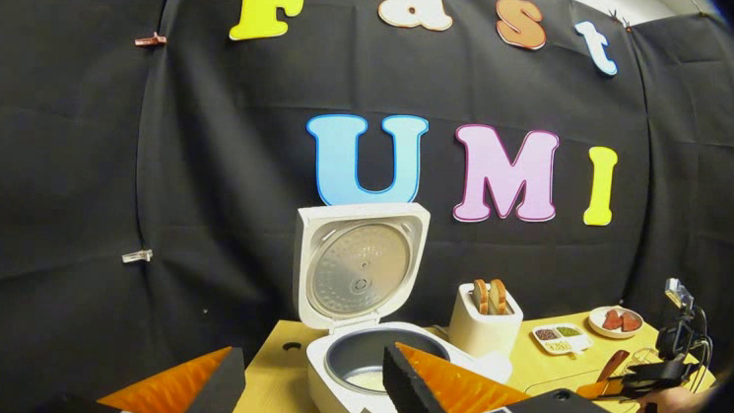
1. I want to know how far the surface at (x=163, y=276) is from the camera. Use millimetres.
The camera is 761 millimetres from the surface at (x=163, y=276).
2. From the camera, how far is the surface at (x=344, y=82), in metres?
The camera is 0.807 metres from the surface at (x=344, y=82).
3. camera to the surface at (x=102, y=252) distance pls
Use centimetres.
Somewhere near 57.1 centimetres.
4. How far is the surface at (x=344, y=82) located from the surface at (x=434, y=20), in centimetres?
Looks like 38.7 centimetres.
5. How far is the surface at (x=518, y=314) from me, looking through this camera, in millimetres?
586 millimetres.
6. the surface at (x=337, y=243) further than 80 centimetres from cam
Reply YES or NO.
NO
